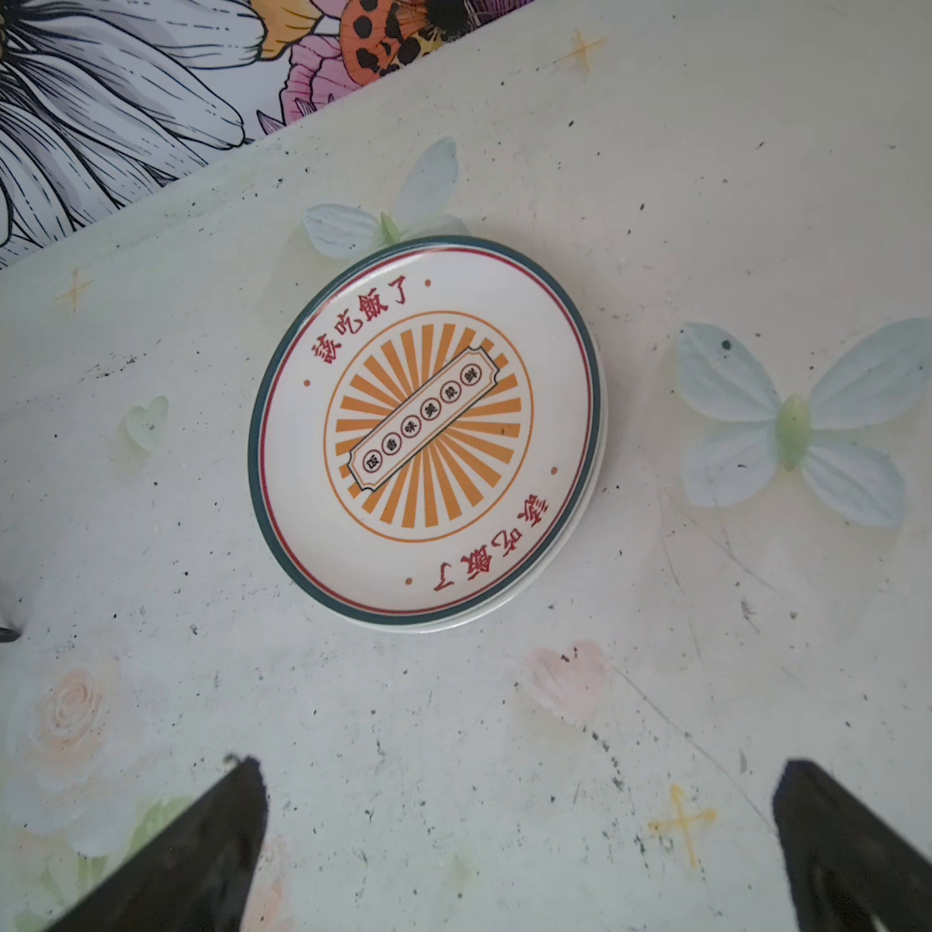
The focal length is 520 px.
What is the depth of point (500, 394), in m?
0.253
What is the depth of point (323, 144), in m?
0.339
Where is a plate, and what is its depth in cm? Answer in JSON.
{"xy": [425, 444], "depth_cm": 25.8}
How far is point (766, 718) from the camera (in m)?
0.203
